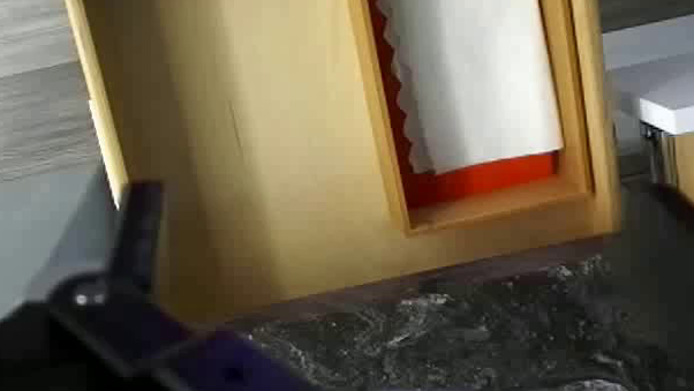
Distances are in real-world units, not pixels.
Question: Kindly provide the distance between point x=244, y=106 and point x=284, y=4.
Answer: About 0.091 m.

Question: How much distance separates the camera from point x=309, y=51?
Answer: It's roughly 0.695 m from the lens.

Question: How much distance separates the camera from point x=284, y=4?
Answer: Point x=284, y=4 sits about 0.679 m away.

